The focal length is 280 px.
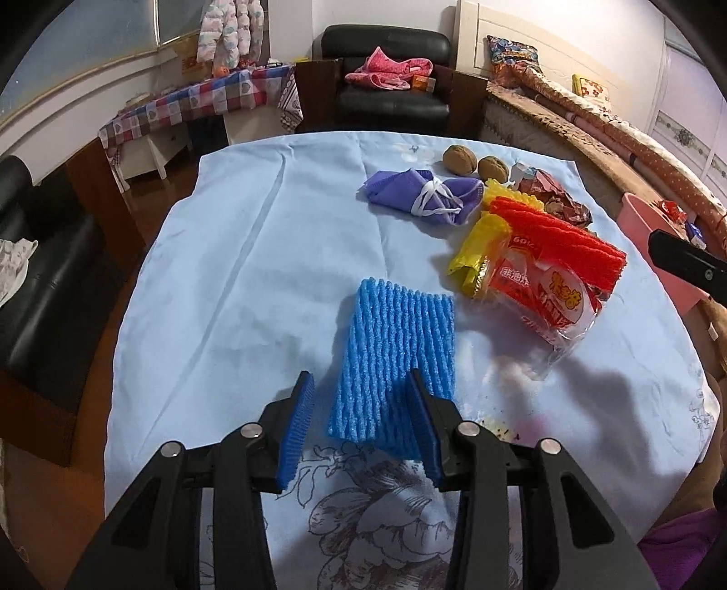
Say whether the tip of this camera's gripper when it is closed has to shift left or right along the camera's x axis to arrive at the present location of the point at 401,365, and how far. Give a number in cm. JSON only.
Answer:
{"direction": "right", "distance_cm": 1.8}

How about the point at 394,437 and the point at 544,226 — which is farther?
the point at 544,226

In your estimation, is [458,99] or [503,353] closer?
[503,353]

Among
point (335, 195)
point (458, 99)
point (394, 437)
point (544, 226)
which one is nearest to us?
point (394, 437)

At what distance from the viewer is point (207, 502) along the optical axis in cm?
9.0

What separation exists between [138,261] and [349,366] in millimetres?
1149

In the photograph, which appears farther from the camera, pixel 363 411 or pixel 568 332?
pixel 568 332

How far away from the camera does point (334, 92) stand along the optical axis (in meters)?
1.008

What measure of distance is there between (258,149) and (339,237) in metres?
0.180

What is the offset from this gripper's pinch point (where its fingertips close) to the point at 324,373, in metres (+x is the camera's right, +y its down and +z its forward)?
(-0.018, -0.002, 0.005)

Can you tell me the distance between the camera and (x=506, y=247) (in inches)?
6.06

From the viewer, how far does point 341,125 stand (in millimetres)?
1151

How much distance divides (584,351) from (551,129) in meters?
0.954

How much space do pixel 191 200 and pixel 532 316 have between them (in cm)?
27.7

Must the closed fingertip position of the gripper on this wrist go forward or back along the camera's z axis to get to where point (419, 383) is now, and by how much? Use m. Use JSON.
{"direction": "back", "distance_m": 0.023}

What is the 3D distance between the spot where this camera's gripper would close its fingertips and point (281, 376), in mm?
40

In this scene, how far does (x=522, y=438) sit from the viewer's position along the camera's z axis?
11.7cm

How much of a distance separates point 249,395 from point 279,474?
69mm

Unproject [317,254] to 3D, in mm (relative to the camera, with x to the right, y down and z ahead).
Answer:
(-30, -36, 186)

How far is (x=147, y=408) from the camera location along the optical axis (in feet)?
0.362

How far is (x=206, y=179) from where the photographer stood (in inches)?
9.34

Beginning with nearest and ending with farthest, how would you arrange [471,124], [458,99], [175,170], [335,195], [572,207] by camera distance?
1. [572,207]
2. [335,195]
3. [458,99]
4. [471,124]
5. [175,170]

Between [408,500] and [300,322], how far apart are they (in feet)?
0.353

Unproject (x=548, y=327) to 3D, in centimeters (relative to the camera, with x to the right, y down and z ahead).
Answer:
(10.5, 1.1, 13.2)

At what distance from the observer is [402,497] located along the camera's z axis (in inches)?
3.96

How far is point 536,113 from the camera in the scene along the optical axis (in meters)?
0.734

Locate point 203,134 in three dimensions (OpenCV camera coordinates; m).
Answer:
(-1.091, -1.205, 1.433)
